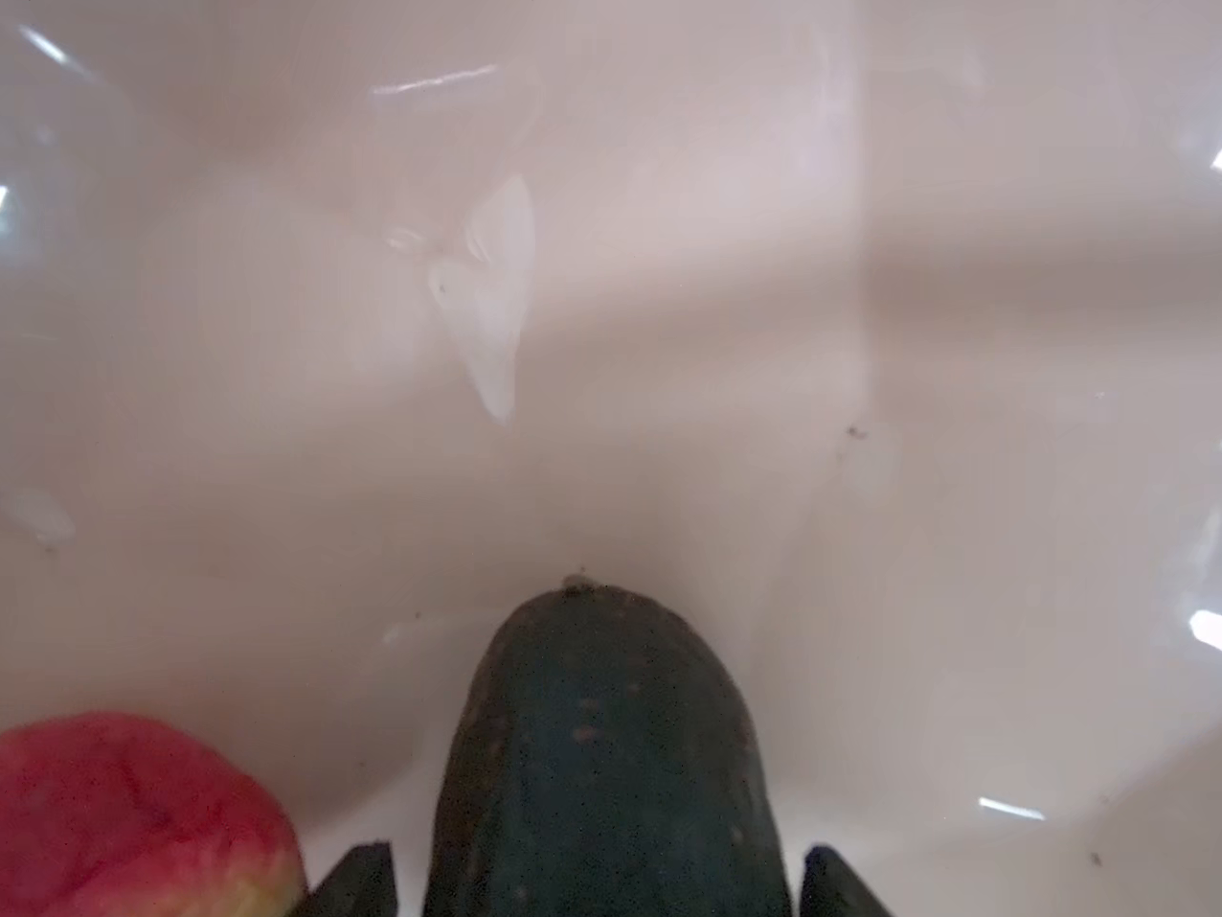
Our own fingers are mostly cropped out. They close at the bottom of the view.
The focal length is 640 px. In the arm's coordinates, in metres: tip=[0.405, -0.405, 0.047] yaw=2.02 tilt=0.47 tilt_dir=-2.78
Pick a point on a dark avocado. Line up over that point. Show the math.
Dark avocado: pixel (602, 808)
Spot straight below the gripper: (587, 890)
Offset right in the image ~ 0.001 m
Offset up in the image ~ 0.021 m
Image right, in the arm's axes = (cos(yaw), sin(yaw)) = (cos(2.02), sin(2.02)) = (-0.434, 0.901)
Image up, in the arm's axes = (-sin(yaw), cos(yaw)) = (-0.901, -0.434)
Move = offset right * image right + offset up * image up = 0.001 * (-0.434, 0.901) + 0.021 * (-0.901, -0.434) = (-0.019, -0.008) m
Target = tip + move = (0.405, -0.405) + (-0.019, -0.008) = (0.386, -0.413) m
Distance to move = sqrt((-0.019)**2 + (-0.008)**2) = 0.021 m
Lined up already (within 0.02 m)? 0.021 >= 0.02, so no
